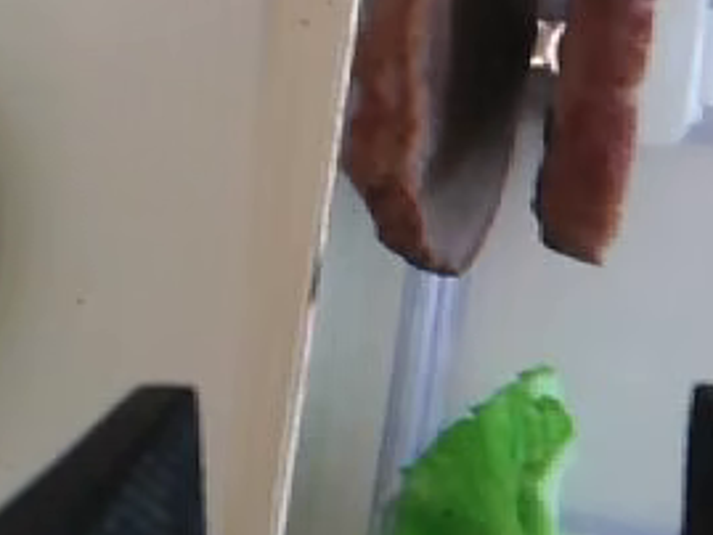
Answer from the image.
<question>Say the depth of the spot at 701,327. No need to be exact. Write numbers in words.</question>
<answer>twelve inches</answer>
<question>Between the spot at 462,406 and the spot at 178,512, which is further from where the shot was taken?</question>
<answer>the spot at 462,406</answer>
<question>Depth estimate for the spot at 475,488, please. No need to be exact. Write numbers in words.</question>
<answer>twelve inches</answer>
